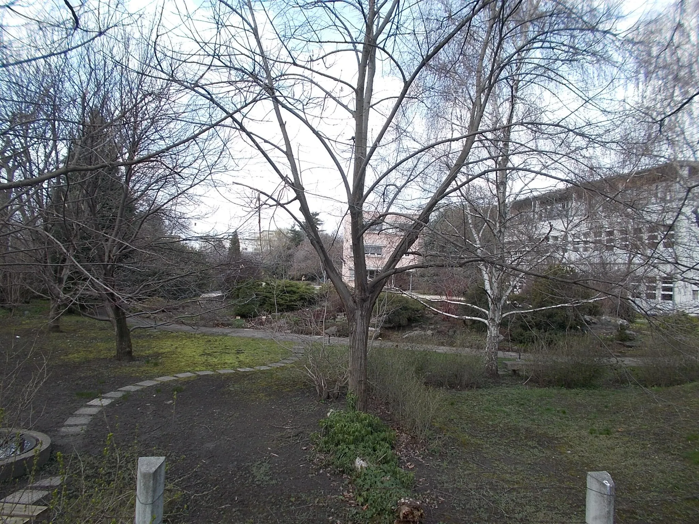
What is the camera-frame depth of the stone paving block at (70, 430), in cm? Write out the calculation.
Edges: (58, 430), (85, 429)
Actual size across the view: about 33.5 cm
Size in pixels = sqrt((85 - 58)^2 + (430 - 429)^2) = 27 px
Focal length: about 430 px
Depth = focal length * actual size / size in pixels = 430 * 33.5 / 27 = 533.5 cm
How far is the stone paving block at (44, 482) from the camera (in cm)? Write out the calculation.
Edges: (27, 486), (61, 482)
Actual size across the view: about 31.6 cm
Size in pixels = sqrt((61 - 27)^2 + (486 - 482)^2) = 34 px
Depth = focal length * actual size / size in pixels = 430 * 31.6 / 34 = 399.6 cm
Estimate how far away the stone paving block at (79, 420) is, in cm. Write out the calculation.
Edges: (64, 422), (91, 419)
Actual size across the view: about 34.9 cm
Size in pixels = sqrt((91 - 64)^2 + (422 - 419)^2) = 27 px
Depth = focal length * actual size / size in pixels = 430 * 34.9 / 27 = 555.8 cm
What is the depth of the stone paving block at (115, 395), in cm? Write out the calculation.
Edges: (101, 396), (125, 393)
Actual size across the view: about 37.7 cm
Size in pixels = sqrt((125 - 101)^2 + (396 - 393)^2) = 24 px
Depth = focal length * actual size / size in pixels = 430 * 37.7 / 24 = 675.5 cm
